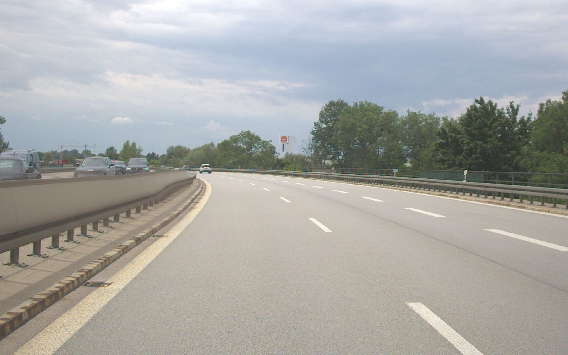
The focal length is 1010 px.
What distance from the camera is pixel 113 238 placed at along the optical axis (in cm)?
1784

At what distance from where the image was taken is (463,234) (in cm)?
2124

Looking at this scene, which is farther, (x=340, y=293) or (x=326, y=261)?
(x=326, y=261)

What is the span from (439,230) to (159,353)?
15.4 m

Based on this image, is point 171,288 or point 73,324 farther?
point 171,288

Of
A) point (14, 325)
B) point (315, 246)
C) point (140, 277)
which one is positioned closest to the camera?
point (14, 325)

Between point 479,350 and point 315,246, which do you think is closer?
point 479,350

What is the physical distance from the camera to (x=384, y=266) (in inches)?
578

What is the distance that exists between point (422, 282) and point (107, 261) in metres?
4.52

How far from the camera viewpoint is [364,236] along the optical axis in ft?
66.9

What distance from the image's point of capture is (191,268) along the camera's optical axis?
47.1ft

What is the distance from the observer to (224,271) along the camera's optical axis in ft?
45.6

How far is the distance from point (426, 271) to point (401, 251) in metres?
3.08

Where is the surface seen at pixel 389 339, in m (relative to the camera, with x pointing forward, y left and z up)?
(8.62, -0.92, -1.40)

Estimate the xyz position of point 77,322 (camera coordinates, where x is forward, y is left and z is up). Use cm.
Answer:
(950, 191, -138)

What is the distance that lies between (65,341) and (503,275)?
692 cm

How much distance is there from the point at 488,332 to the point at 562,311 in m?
1.61

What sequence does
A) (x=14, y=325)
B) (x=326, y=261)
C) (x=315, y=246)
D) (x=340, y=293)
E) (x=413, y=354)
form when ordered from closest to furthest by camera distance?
(x=413, y=354) → (x=14, y=325) → (x=340, y=293) → (x=326, y=261) → (x=315, y=246)

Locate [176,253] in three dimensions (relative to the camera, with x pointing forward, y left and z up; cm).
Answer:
(1669, 175, -130)

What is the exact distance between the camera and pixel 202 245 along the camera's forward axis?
721 inches

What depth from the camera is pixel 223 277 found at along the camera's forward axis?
13225 mm

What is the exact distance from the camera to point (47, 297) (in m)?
10.4

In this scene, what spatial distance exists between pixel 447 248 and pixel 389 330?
8.85 meters
